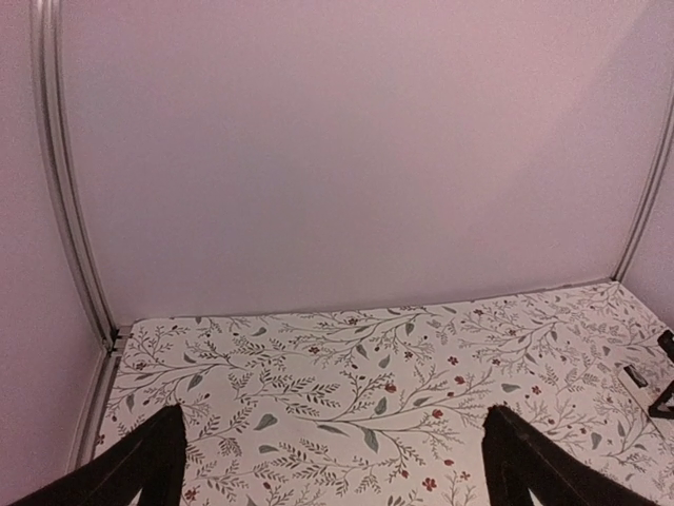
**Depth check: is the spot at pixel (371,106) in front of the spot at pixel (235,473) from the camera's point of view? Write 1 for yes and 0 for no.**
0

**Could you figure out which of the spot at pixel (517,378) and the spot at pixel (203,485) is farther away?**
The spot at pixel (517,378)

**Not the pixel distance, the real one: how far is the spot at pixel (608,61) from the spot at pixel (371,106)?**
49.5 cm

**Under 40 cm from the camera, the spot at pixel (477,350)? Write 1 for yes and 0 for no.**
0

